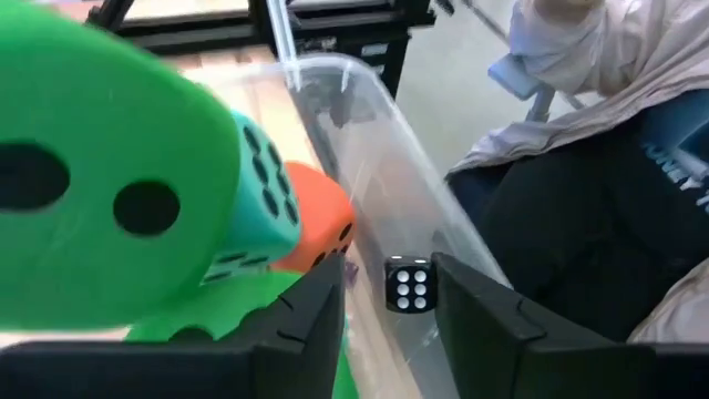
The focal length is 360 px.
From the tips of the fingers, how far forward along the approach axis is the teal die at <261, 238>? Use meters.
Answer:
0.061 meters
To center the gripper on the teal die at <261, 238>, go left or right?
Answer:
left
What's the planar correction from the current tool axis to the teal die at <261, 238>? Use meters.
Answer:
left 0.057 meters, then down 0.021 meters
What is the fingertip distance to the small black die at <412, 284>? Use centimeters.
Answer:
1.1 centimeters
